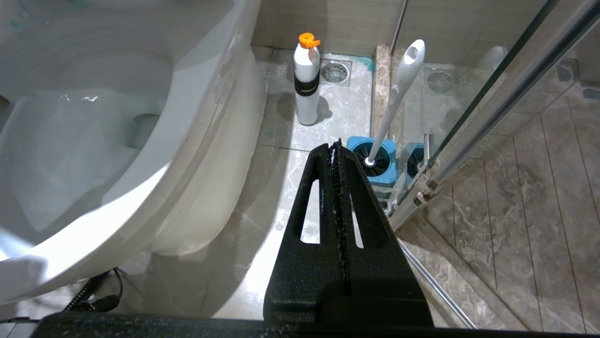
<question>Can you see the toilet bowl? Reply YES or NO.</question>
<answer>YES.</answer>
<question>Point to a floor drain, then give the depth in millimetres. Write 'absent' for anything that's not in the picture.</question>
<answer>(x=333, y=72), 892 mm</answer>
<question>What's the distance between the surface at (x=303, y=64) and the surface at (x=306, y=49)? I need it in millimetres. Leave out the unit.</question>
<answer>32</answer>
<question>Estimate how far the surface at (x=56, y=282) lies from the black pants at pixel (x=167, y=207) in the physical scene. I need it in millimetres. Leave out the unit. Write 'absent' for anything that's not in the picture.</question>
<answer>absent</answer>
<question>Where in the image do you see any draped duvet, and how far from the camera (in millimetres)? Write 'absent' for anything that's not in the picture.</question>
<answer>absent</answer>
